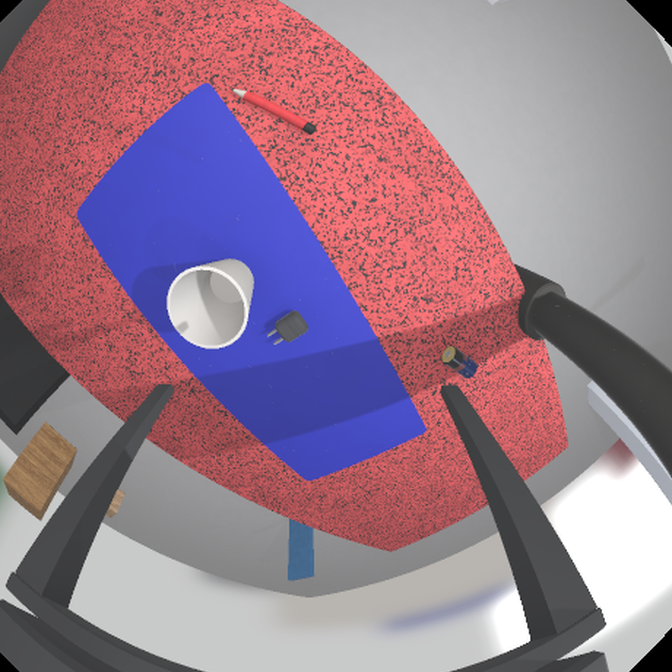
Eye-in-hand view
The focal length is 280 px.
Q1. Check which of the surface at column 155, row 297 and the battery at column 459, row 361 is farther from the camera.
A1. The battery at column 459, row 361.

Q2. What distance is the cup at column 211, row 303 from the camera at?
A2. 0.282 m.

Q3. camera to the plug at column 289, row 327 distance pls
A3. 0.304 m.

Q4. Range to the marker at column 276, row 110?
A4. 0.207 m.

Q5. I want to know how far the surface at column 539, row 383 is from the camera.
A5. 0.412 m.

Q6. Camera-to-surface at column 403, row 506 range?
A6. 0.545 m.

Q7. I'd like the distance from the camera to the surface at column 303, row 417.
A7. 0.390 m.

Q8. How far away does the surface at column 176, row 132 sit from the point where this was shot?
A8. 0.209 m.

